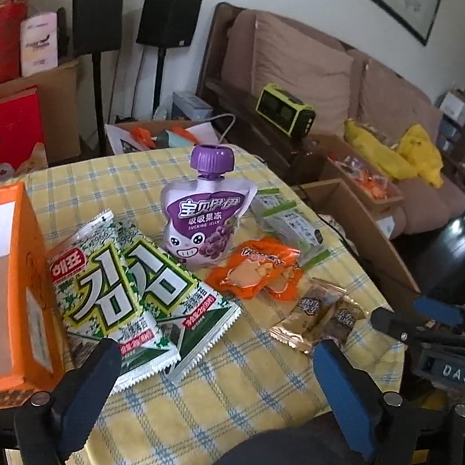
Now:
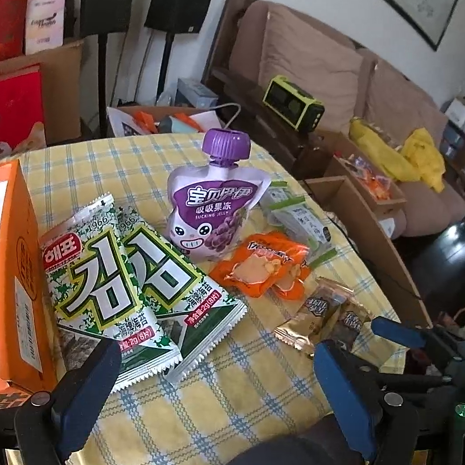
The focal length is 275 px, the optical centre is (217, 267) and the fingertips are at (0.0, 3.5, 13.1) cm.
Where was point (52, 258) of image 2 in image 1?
[59, 271]
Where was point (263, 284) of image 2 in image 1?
[255, 287]
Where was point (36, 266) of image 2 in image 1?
[44, 279]
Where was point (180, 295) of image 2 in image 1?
[178, 300]
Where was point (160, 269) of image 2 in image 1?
[158, 277]
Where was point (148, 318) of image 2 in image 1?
[148, 321]
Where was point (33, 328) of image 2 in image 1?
[44, 334]
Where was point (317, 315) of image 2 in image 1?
[310, 314]
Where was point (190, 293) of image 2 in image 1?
[187, 298]
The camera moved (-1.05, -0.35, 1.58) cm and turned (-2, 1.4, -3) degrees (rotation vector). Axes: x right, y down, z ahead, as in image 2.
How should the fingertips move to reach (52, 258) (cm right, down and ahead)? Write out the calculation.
Match in image 1: (59, 271)
Lens distortion: too large to triangulate
Estimated depth: about 18.8 cm
Right of the camera: about -13.0 cm
Down from the camera: about -0.7 cm
Offset = (right, down, depth) - fingertips = (-13.0, -0.7, 18.8) - (0.0, 3.5, 13.1) = (-13.0, -4.2, 5.7) cm
Would the fingertips close on that exact spot? no
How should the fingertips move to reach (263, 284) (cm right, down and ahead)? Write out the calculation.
Match in image 1: (255, 287)
Lens distortion: small
With the camera's turn undone = (255, 287) rotated by (2, -1.4, 3) degrees = (247, 279)
Shift in x = 247 - 263 = -16 px
Pixels from centre = 247 - 217 = 30 px
Depth = (focal length * move right - pixels from centre * move ahead) / shift = (275 * (-1.05) - 30 * 1.58) / (-16) = (-288.75 - 47.4) / (-16) = -336.15 / (-16) = 21.0 cm
Right of the camera = (x - centre x) * depth / focal length = (263 - 217) * 21.0 / 275 = 3.5 cm
Down from the camera = (y - centre y) * depth / focal length = (284 - 267) * 21.0 / 275 = 1.3 cm
Offset = (right, down, depth) - fingertips = (3.5, 1.3, 21.0) - (0.0, 3.5, 13.1) = (3.5, -2.2, 7.9) cm
Would the fingertips close on that exact spot? no
